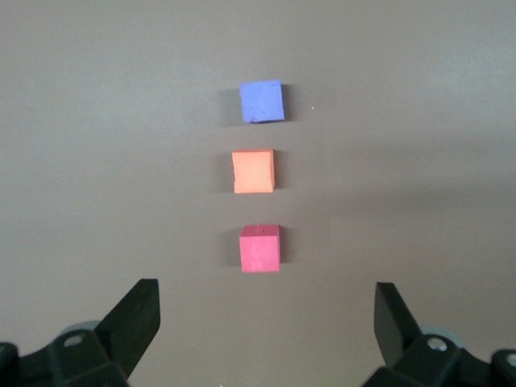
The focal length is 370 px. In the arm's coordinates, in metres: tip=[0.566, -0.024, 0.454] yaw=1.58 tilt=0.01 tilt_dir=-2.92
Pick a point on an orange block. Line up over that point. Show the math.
Orange block: at (253, 165)
Spot straight below the gripper: (285, 179)
Gap right in the picture ≈ -0.048 m
Gap up in the picture ≈ 0.030 m
Picture right, in the arm's axes = (cos(yaw), sin(yaw)) = (cos(1.58), sin(1.58)) = (-0.009, 1.000)
Picture up, in the arm's axes = (-sin(yaw), cos(yaw)) = (-1.000, -0.009)
Move = gap right × picture right + gap up × picture up = -0.048 × (-0.009, 1.000) + 0.030 × (-1.000, -0.009) = (-0.030, -0.048) m
Target = tip + move = (0.566, -0.024) + (-0.030, -0.048) = (0.536, -0.072) m
Distance to move = √((-0.030)² + (-0.048)²) = 0.057 m
Lined up to begin with (within 0.02 m)? 0.057 ≥ 0.02, so no
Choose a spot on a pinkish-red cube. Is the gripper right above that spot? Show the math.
Pinkish-red cube: at (259, 240)
Spot straight below the gripper: (285, 179)
Gap right in the picture ≈ -0.041 m
Gap up in the picture ≈ -0.087 m
Picture right, in the arm's axes = (cos(yaw), sin(yaw)) = (cos(1.58), sin(1.58)) = (-0.009, 1.000)
Picture up, in the arm's axes = (-sin(yaw), cos(yaw)) = (-1.000, -0.009)
Move = gap right × picture right + gap up × picture up = -0.041 × (-0.009, 1.000) + (-0.087) × (-1.000, -0.009) = (0.087, -0.040) m
Target = tip + move = (0.566, -0.024) + (0.087, -0.040) = (0.653, -0.064) m
Distance to move = √(0.087² + (-0.040)²) = 0.096 m
Lined up (within 0.02 m)? 0.096 ≥ 0.02, so no
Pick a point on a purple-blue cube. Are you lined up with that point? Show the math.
Purple-blue cube: at (261, 96)
Spot straight below the gripper: (285, 179)
Gap right in the picture ≈ -0.031 m
Gap up in the picture ≈ 0.133 m
Picture right, in the arm's axes = (cos(yaw), sin(yaw)) = (cos(1.58), sin(1.58)) = (-0.009, 1.000)
Picture up, in the arm's axes = (-sin(yaw), cos(yaw)) = (-1.000, -0.009)
Move = gap right × picture right + gap up × picture up = -0.031 × (-0.009, 1.000) + 0.133 × (-1.000, -0.009) = (-0.133, -0.032) m
Target = tip + move = (0.566, -0.024) + (-0.133, -0.032) = (0.433, -0.056) m
Distance to move = √((-0.133)² + (-0.032)²) = 0.137 m
Lined up (within 0.02 m)? 0.137 ≥ 0.02, so no
